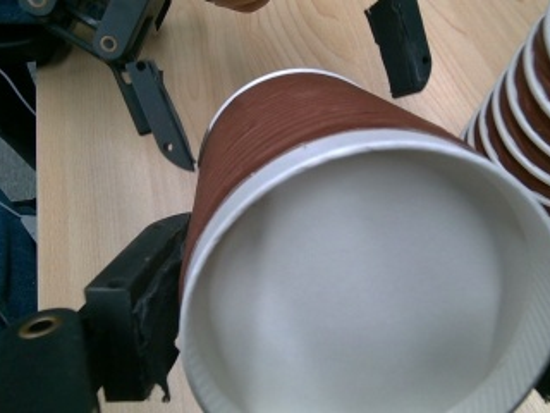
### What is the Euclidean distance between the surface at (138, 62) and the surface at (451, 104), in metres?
approx. 0.236 m

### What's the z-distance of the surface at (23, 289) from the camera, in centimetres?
approx. 27.5 cm

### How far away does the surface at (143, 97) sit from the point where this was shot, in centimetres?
approx. 12.7 cm

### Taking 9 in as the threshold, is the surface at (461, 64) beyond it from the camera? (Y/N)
Y

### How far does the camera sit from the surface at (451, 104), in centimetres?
approx. 27.6 cm

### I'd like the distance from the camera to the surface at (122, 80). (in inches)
approx. 5.2 in

